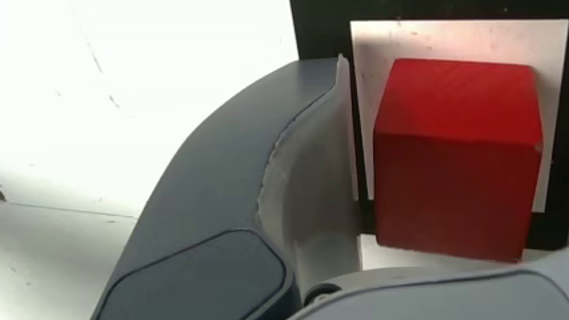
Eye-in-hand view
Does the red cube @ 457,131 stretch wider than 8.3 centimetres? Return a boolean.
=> False
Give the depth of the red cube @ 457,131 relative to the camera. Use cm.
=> 12.5
